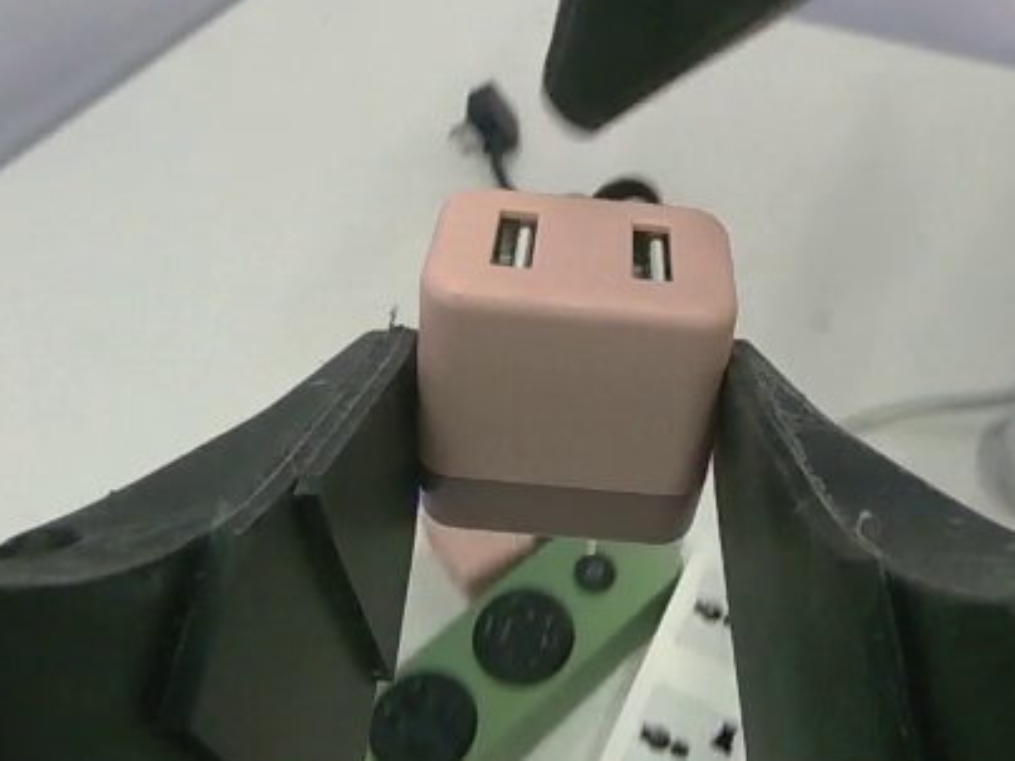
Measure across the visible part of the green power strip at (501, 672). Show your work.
Actual span ≈ 5.0 cm
Edge pixels: (454, 624), (554, 727)
Apparent span = sqrt((554 - 454)^2 + (727 - 624)^2) = 144 px
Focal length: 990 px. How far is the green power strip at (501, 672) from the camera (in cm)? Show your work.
Distance = focal length * actual span / apparent span = 990 * 5.0 / 144 = 34.4 cm
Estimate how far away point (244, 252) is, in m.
0.542
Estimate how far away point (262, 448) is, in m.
0.096
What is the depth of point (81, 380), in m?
0.477
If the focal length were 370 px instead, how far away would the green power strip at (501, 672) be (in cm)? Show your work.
Distance = focal length * actual span / apparent span = 370 * 5.0 / 144 = 12.8 cm
